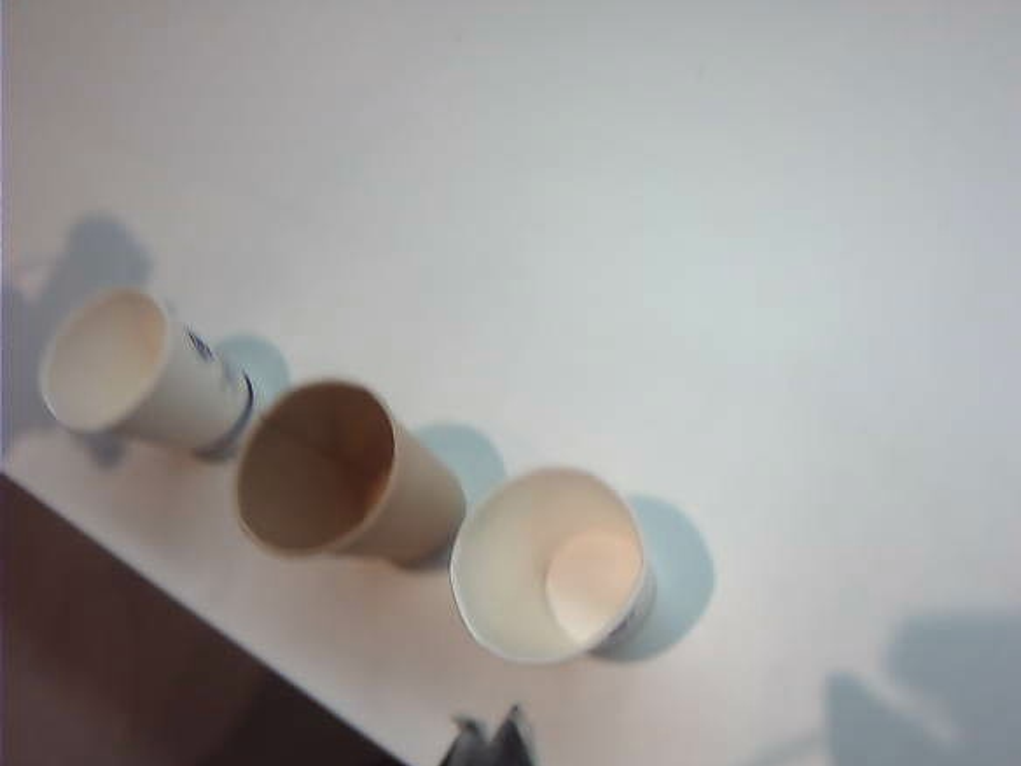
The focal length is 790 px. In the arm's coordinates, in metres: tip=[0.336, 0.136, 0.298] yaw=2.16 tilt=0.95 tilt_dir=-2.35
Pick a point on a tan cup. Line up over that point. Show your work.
Tan cup: at (336, 476)
Spot straight below the gripper: (718, 731)
Offset right in the image ≈ -0.174 m
Offset up in the image ≈ 0.109 m
Image right, in the arm's axes = (cos(yaw), sin(yaw)) = (cos(2.16), sin(2.16)) = (-0.556, 0.831)
Image up, in the arm's axes = (-sin(yaw), cos(yaw)) = (-0.831, -0.556)
Move = offset right × image right + offset up × image up = -0.174 × (-0.556, 0.831) + 0.109 × (-0.831, -0.556) = (0.006, -0.205) m
Goal = tip + move = (0.336, 0.136) + (0.006, -0.205) = (0.342, -0.069) m
Length of the move = √(0.006² + (-0.205)²) = 0.205 m
Lined up before the move (within 0.02 m)? 0.205 ≥ 0.02, so no
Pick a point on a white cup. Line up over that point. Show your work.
White cup: at (553, 584)
Spot straight below the gripper: (718, 731)
Offset right in the image ≈ -0.074 m
Offset up in the image ≈ 0.062 m
Image right, in the arm's axes = (cos(yaw), sin(yaw)) = (cos(2.16), sin(2.16)) = (-0.556, 0.831)
Image up, in the arm's axes = (-sin(yaw), cos(yaw)) = (-0.831, -0.556)
Move = offset right × image right + offset up × image up = -0.074 × (-0.556, 0.831) + 0.062 × (-0.831, -0.556) = (-0.010, -0.096) m
Goal = tip + move = (0.336, 0.136) + (-0.010, -0.096) = (0.326, 0.040) m
Length of the move = √((-0.010)² + (-0.096)²) = 0.097 m
Lined up before the move (within 0.02 m)? 0.097 ≥ 0.02, so no
